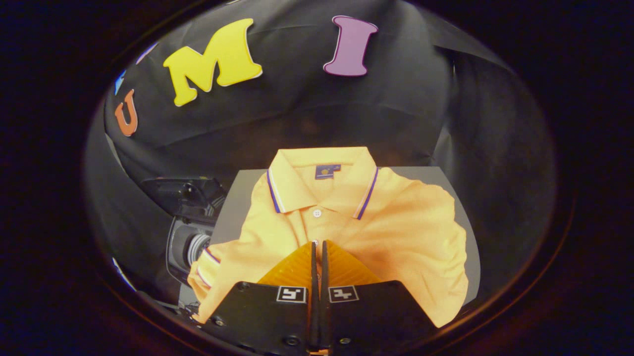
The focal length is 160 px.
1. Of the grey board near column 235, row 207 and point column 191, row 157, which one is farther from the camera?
Point column 191, row 157
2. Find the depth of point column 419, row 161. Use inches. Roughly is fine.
About 20in
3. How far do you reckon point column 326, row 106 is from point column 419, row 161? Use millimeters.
About 399mm
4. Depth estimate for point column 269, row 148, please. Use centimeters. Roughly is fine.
About 59cm
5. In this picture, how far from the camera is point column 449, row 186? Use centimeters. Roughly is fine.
About 20cm
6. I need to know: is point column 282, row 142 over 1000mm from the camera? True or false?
False
